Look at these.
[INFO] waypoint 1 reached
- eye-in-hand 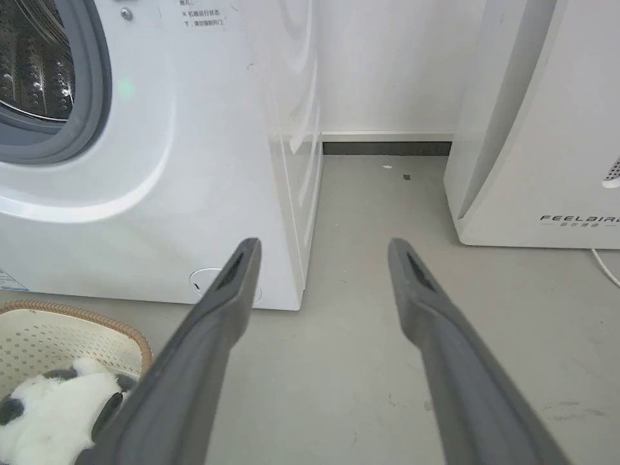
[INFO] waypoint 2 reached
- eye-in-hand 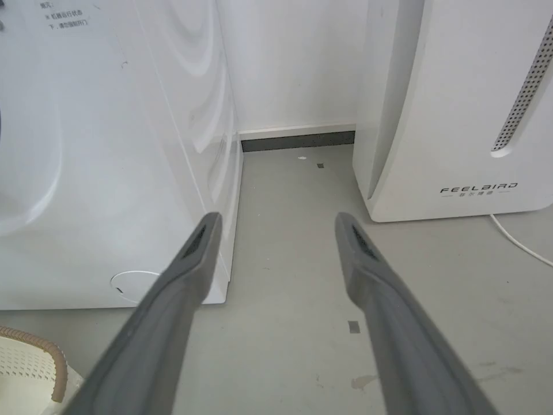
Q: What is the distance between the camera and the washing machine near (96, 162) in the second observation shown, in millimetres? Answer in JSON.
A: {"value_mm": 281}
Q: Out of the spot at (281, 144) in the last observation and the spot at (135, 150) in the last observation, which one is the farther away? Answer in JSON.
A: {"value": "spot at (281, 144) in the last observation"}
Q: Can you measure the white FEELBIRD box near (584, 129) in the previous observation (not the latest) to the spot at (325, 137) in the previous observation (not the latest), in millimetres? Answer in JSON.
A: {"value_mm": 596}
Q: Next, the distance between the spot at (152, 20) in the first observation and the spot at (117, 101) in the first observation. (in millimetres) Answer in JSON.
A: {"value_mm": 97}
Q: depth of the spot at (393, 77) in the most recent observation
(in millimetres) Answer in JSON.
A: {"value_mm": 437}
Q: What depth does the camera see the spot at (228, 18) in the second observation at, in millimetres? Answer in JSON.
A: {"value_mm": 645}
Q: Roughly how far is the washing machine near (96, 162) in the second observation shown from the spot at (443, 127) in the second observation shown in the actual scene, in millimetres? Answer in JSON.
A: {"value_mm": 477}
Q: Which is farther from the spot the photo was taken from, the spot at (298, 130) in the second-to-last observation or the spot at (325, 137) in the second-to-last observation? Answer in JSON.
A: {"value": "spot at (325, 137) in the second-to-last observation"}
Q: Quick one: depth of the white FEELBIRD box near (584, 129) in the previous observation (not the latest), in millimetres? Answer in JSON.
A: {"value_mm": 410}
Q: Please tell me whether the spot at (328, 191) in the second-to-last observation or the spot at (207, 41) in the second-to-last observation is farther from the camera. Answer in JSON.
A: {"value": "spot at (328, 191) in the second-to-last observation"}
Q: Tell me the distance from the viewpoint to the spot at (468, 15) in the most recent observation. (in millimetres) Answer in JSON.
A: {"value_mm": 331}
